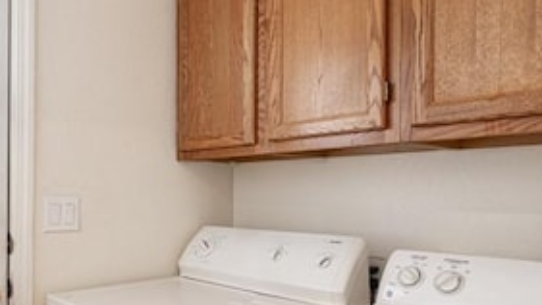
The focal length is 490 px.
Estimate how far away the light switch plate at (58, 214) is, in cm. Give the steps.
Edges: (41, 214), (80, 214)
True size ~ 13.6 cm
Size in pixels = 80 - 41 = 39 px
Distance = focal length * true size / size in pixels = 490 * 13.6 / 39 = 170.9 cm
